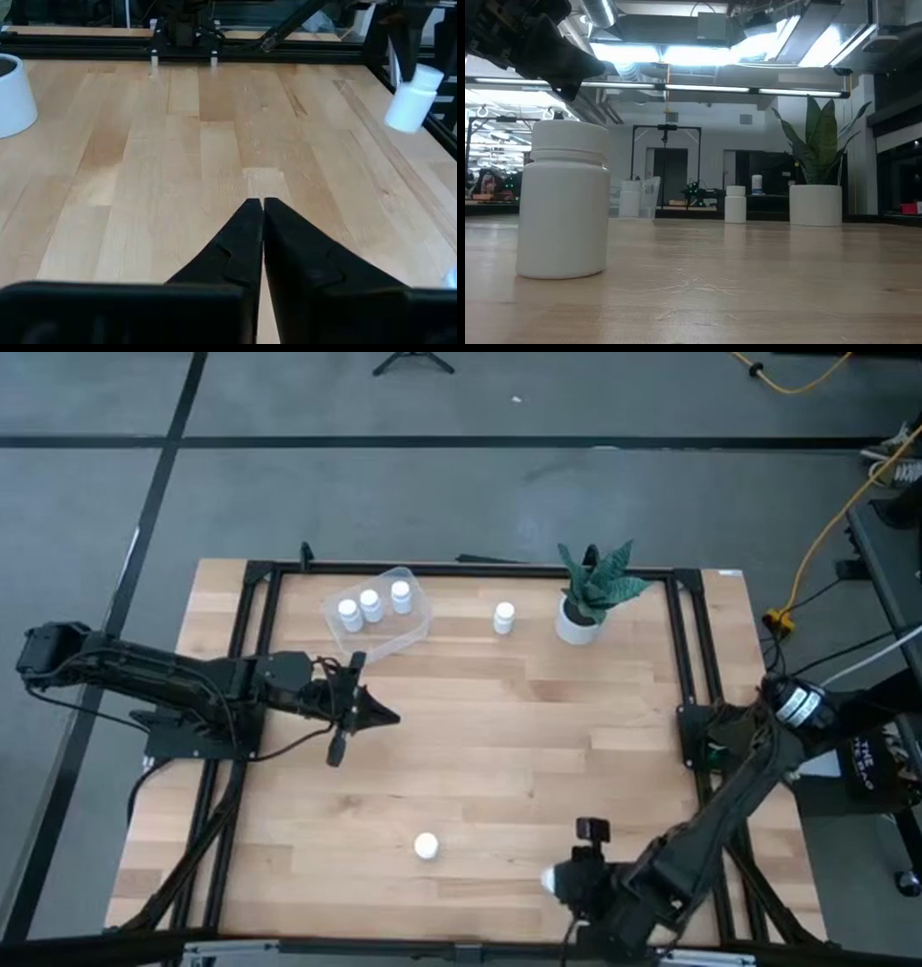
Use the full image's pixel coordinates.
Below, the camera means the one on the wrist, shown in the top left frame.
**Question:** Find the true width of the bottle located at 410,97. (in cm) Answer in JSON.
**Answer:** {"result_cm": 4.1}

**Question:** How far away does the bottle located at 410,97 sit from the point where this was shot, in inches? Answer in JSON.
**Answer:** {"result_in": 15.0}

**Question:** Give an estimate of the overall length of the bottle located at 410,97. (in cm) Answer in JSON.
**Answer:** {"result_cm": 7.5}

